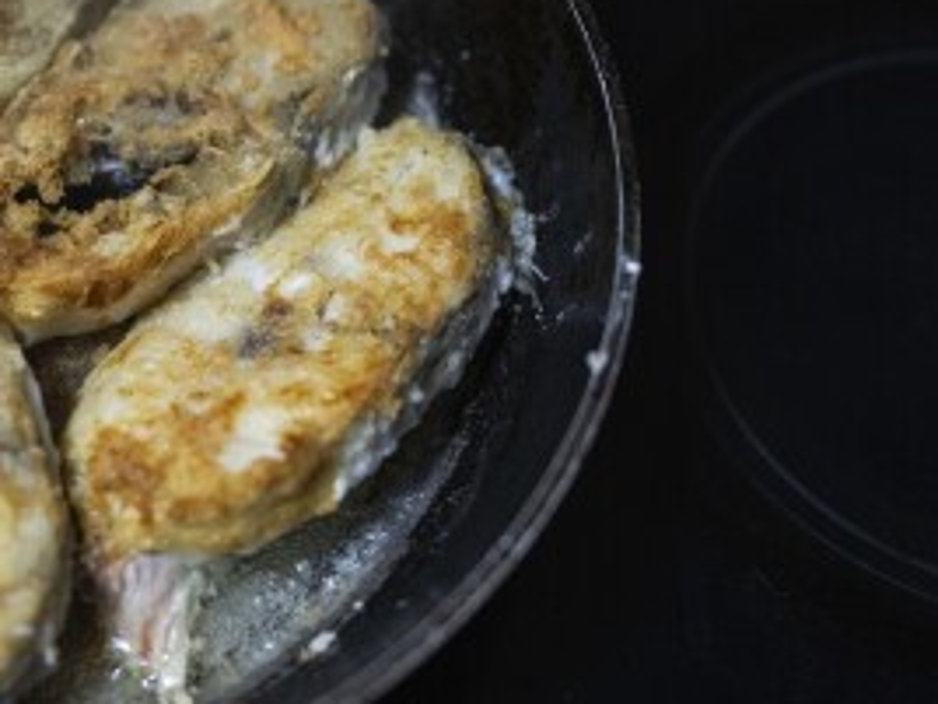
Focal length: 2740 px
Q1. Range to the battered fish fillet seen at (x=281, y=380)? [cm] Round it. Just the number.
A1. 51

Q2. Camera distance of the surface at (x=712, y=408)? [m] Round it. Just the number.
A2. 0.56

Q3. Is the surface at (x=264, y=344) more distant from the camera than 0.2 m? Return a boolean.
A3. true

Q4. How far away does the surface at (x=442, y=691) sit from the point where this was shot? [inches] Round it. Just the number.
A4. 21

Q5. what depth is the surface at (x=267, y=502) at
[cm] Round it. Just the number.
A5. 50

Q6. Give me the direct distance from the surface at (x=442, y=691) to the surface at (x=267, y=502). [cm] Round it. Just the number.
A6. 6

